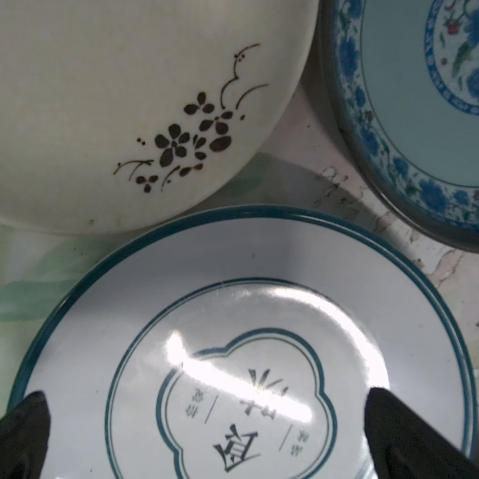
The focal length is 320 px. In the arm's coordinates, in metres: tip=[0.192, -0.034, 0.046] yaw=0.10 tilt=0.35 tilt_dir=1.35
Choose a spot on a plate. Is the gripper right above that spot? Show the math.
Plate: pixel (206, 361)
Spot straight below the gripper: (197, 331)
Offset right in the picture ≈ 0.004 m
Offset up in the picture ≈ -0.012 m
Picture right, in the arm's axes = (cos(yaw), sin(yaw)) = (cos(0.10), sin(0.10)) = (0.995, 0.100)
Picture up, in the arm's axes = (-sin(yaw), cos(yaw)) = (-0.100, 0.995)
Move = offset right × picture right + offset up × picture up = 0.004 × (0.995, 0.100) + (-0.012) × (-0.100, 0.995) = (0.005, -0.012) m
Target = tip + move = (0.192, -0.034) + (0.005, -0.012) = (0.197, -0.046) m
Length of the move = √(0.005² + (-0.012)²) = 0.013 m
Lined up (within 0.02 m)? 0.013 < 0.02, so yes
